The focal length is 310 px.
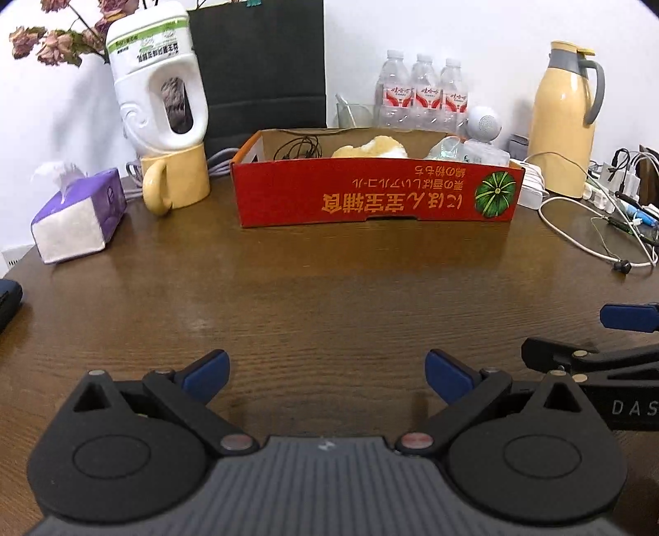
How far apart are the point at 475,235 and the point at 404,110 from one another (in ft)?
1.185

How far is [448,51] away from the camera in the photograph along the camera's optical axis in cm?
49.1

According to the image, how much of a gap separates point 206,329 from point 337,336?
0.291 feet

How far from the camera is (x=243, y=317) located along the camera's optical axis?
0.675 ft

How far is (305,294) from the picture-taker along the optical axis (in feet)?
0.740

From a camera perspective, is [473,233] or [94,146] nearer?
[473,233]

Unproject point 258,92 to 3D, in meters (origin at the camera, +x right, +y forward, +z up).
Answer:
(-0.121, 0.449, 0.314)

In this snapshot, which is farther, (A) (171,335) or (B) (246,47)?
(B) (246,47)

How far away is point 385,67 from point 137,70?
1.489 feet

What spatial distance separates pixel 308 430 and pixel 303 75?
0.507 metres

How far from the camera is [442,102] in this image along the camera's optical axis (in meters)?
0.519

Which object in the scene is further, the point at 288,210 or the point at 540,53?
the point at 540,53

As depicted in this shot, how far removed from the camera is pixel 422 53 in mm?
498

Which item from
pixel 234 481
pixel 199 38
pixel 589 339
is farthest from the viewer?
pixel 199 38

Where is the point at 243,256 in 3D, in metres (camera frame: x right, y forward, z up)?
(-0.077, 0.269, 0.018)

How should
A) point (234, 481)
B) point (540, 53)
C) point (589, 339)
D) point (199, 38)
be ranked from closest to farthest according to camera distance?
point (234, 481) < point (589, 339) < point (199, 38) < point (540, 53)

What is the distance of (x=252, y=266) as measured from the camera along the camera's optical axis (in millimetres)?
256

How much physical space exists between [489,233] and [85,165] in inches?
34.43

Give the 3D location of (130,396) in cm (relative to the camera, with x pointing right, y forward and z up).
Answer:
(-6.2, 7.7, -3.8)

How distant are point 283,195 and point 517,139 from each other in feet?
2.003

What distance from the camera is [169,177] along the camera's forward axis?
345 mm

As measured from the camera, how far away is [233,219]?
335mm

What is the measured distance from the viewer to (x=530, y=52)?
1.533 ft
